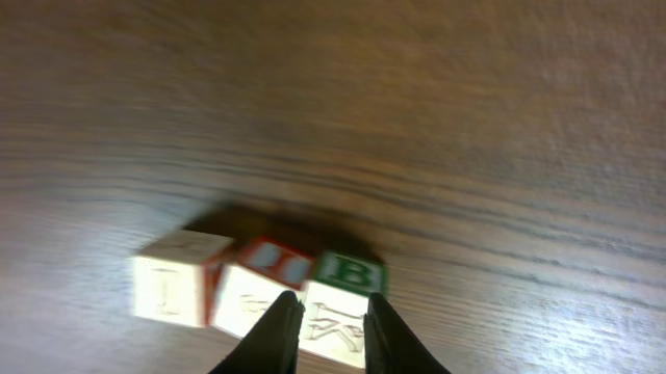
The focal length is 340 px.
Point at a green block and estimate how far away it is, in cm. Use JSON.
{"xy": [355, 274], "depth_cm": 13.4}
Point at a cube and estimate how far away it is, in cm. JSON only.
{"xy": [179, 261], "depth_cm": 13.3}
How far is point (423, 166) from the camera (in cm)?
13.7
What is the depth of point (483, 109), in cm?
12.9
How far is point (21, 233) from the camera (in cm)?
18.3
